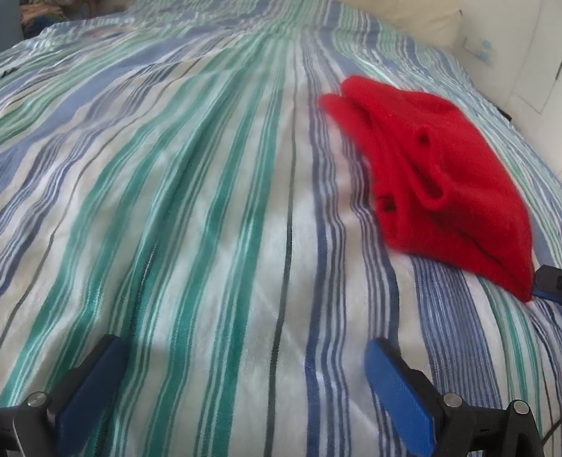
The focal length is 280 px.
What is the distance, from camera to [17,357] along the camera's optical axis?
6.2cm

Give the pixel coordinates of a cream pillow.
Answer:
(409, 7)

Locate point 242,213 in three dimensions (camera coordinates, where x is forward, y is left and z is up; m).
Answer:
(0.136, 0.019, 0.007)

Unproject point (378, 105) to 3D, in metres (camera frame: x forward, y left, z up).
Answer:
(0.206, -0.080, 0.099)

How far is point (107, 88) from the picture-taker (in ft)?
0.720

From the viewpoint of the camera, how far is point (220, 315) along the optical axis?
0.098 meters

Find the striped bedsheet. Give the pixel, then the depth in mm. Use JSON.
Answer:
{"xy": [179, 228], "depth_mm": 121}

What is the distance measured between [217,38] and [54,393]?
0.551 metres

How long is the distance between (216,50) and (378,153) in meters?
0.312

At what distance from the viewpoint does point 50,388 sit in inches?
2.39

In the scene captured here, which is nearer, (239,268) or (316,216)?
(239,268)

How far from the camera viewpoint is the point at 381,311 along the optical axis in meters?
0.116

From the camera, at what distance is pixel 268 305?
106mm

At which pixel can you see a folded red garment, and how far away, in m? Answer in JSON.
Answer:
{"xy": [432, 173], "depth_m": 0.161}

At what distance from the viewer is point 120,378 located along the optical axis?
2.91 inches

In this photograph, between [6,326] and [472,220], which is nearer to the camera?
[6,326]

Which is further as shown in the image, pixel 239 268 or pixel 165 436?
pixel 239 268

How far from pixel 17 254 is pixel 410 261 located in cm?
20.2

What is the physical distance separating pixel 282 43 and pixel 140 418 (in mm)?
589

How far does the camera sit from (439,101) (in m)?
0.293
